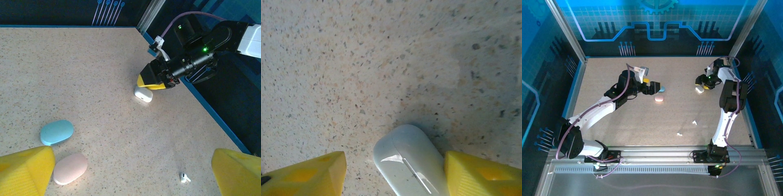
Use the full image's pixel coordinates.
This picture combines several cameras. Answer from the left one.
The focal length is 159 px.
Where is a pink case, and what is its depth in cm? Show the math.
Location: (70, 168)
Opposite edges: (63, 158), (75, 179)
Span in pixels = sqrt((75 - 63)**2 + (179 - 158)**2) = 24 px
Real span ~ 4.1 cm
Distance from the camera = focal length * real span / span in pixels = 159 * 4.1 / 24 = 27.2 cm
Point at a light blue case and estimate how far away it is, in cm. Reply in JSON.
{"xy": [57, 132], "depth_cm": 29.4}
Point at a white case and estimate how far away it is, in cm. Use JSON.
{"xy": [143, 94], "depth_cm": 47.6}
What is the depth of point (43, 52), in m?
0.41
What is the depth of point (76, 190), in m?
0.28
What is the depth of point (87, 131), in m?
0.35
